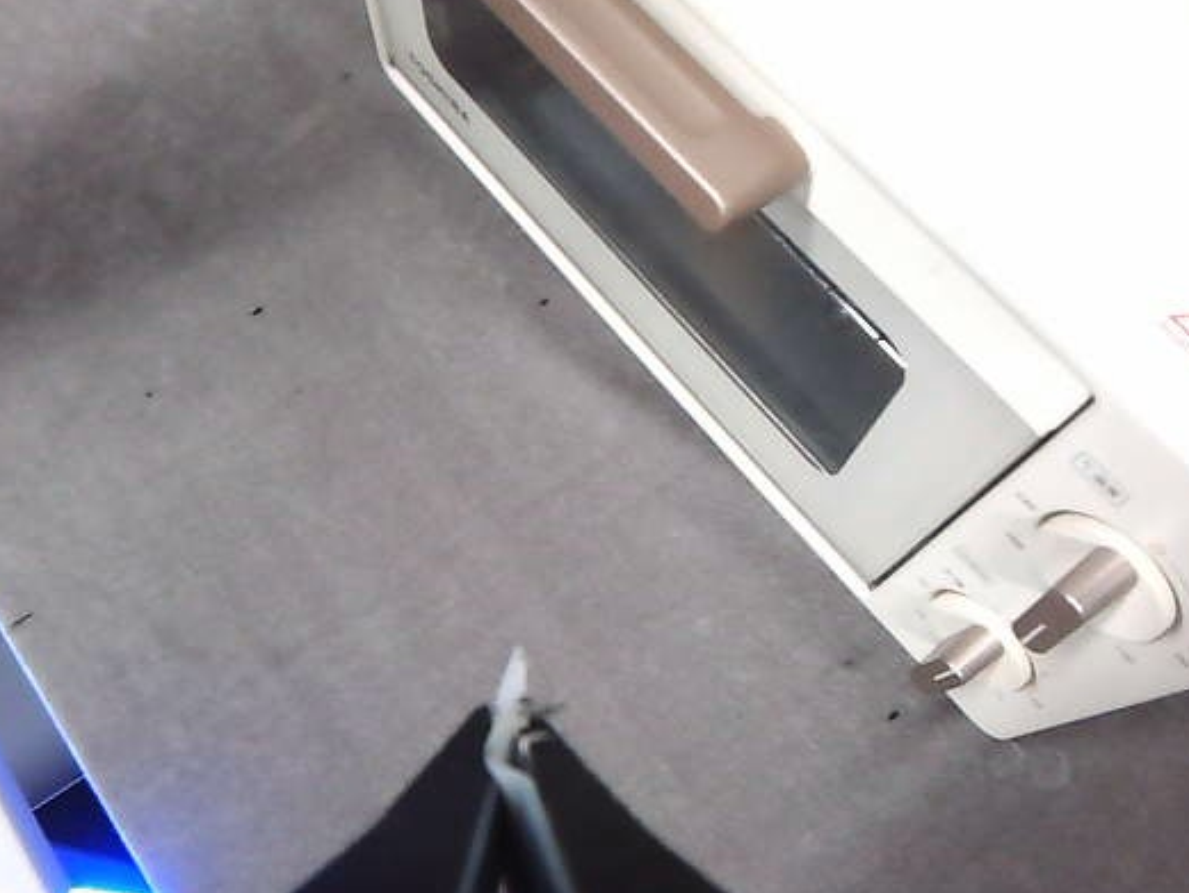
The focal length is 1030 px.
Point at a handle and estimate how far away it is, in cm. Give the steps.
Pixel: (722, 158)
Opposite edges: (600, 119), (677, 45)
Apparent size = √((677 - 600)² + (119 - 45)²) = 107 px
Real size ≈ 2.4 cm
Depth = focal length · real size / apparent size = 1030 · 2.4 / 107 = 23.1 cm
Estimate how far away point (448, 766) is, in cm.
11.0
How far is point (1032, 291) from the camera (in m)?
0.20
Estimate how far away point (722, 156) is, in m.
0.22
